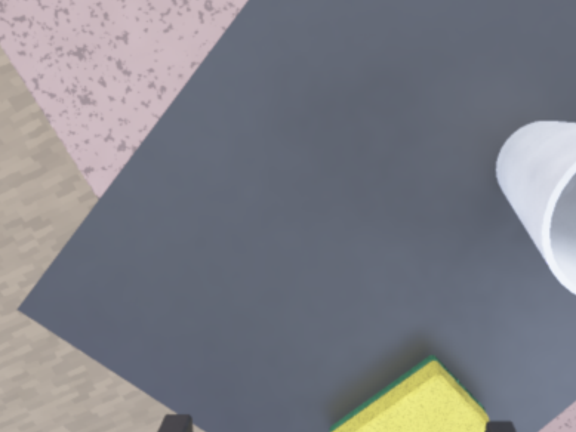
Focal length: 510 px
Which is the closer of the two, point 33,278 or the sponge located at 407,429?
The sponge located at 407,429
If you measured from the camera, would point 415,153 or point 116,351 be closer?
Point 415,153
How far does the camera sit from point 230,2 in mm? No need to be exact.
About 290 mm
